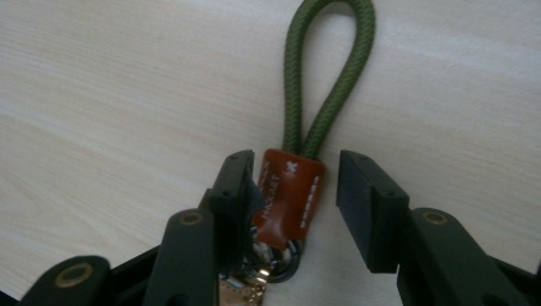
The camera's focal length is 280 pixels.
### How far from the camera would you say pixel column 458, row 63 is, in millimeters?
It's roughly 104 millimeters from the lens.

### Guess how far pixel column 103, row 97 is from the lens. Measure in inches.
It's roughly 5.8 inches from the lens.

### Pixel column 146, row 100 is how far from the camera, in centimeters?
I'd estimate 14.0 centimeters.

